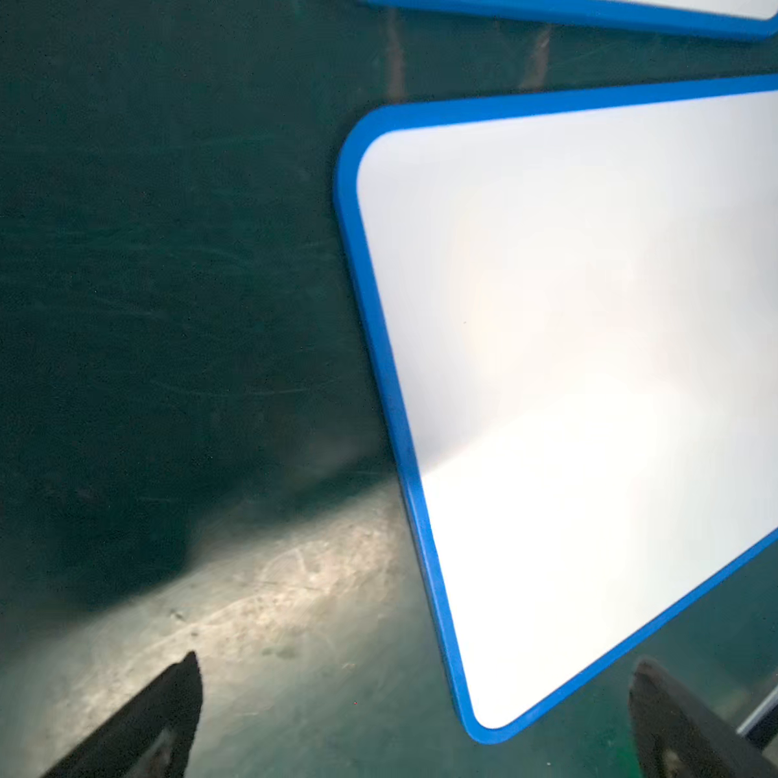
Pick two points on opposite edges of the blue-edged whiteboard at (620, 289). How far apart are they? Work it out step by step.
Real size ≈ 22.3 cm
Edge pixels: (605, 89), (648, 634)
Size in pixels = √((648 - 605)² + (634 - 89)²) = 547 px
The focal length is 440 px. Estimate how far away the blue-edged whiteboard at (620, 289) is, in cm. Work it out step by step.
Depth = focal length · real size / size in pixels = 440 · 22.3 / 547 = 17.9 cm
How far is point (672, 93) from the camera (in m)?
0.166
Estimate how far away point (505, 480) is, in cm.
16.2
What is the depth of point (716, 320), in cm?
19.9
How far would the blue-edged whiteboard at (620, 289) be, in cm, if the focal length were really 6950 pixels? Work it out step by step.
Depth = focal length · real size / size in pixels = 6950 · 22.3 / 547 = 283.3 cm
